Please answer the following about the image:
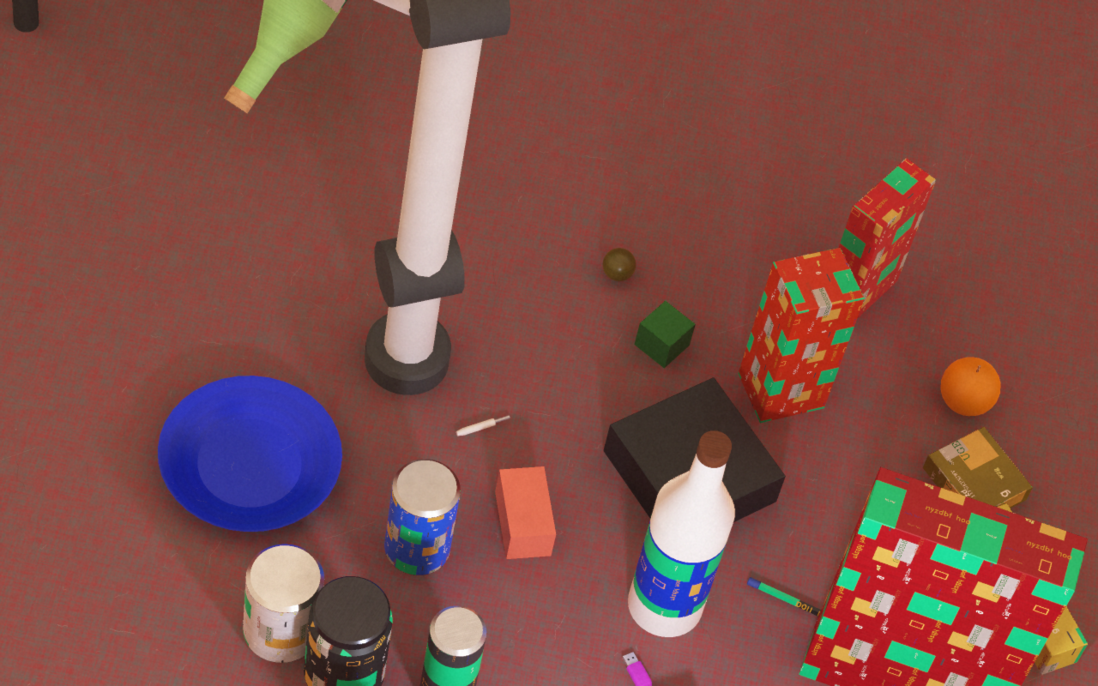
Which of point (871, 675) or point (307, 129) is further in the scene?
point (307, 129)

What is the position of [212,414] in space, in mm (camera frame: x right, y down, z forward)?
(-343, 73, 2818)

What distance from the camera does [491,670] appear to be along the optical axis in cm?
270.3

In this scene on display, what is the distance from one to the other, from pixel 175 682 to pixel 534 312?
1.894 feet

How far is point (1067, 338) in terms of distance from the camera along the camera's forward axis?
9.889ft

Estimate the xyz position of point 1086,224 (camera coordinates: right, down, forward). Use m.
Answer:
(0.604, -0.134, 3.107)

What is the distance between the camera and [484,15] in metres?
2.39

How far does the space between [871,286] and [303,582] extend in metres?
0.73

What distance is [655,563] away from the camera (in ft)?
8.70

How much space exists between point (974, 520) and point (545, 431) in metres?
0.54

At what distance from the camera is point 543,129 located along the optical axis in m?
3.09

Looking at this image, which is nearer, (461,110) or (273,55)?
(461,110)

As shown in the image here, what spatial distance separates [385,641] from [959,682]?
21.78 inches

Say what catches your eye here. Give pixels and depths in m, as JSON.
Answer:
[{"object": "box", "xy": [941, 592], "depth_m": 2.542}, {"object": "block", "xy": [664, 333], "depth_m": 2.902}]

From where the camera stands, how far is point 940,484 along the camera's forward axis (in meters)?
2.88

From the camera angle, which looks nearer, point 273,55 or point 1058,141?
point 273,55

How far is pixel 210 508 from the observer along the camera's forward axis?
2.75m

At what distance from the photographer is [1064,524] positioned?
2.88 m
